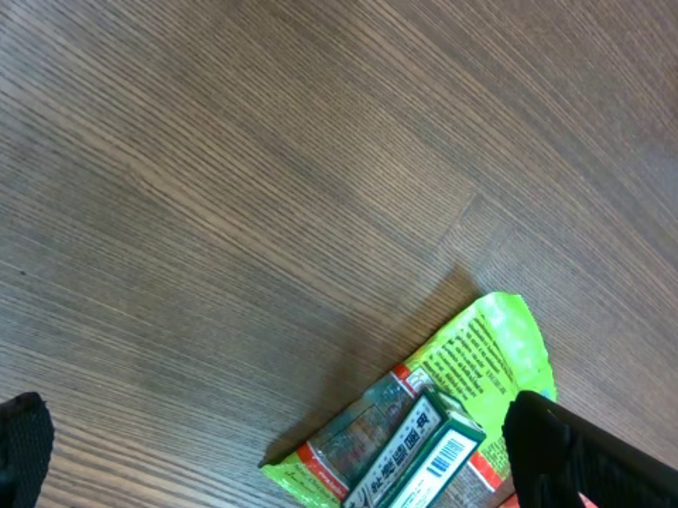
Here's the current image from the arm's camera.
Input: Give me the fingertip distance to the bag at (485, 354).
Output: about 21.4 cm
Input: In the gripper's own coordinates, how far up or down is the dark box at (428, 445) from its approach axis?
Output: down: 11.7 cm
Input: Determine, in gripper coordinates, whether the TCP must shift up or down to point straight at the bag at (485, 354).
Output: down
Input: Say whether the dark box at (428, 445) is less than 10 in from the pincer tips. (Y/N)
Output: Y
